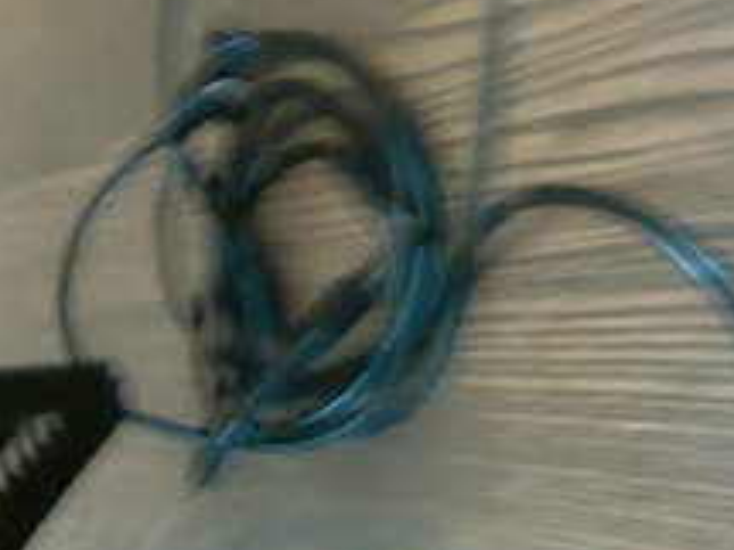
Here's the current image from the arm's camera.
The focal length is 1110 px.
Query: Can you tell me which is farther away, point (670, 18) or point (373, 155)? Answer in a sentence.
Result: Point (373, 155) is further.
Query: Which one is closer to the lens, point (29, 206) or point (356, 193), in this image? Answer in a sentence.
Result: Point (356, 193) is closest.
Query: Quick check: how far is point (356, 193) from point (29, 206) (cm)? Tell me briefly.
Result: Best guess: 27.4 cm.
